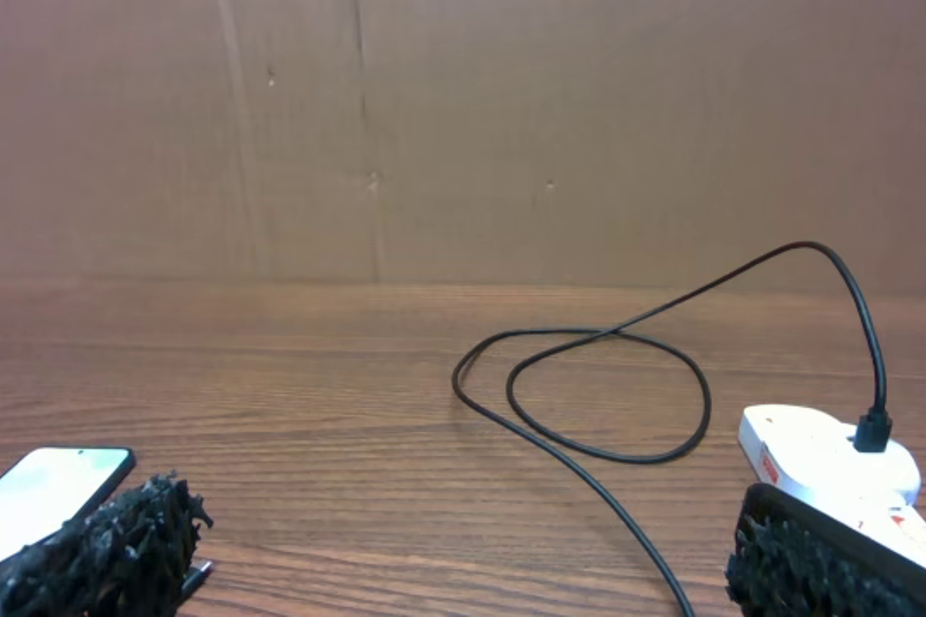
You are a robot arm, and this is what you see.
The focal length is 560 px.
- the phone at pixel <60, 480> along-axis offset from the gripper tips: 198mm
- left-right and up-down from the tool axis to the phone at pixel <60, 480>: left by 261mm; down by 175mm
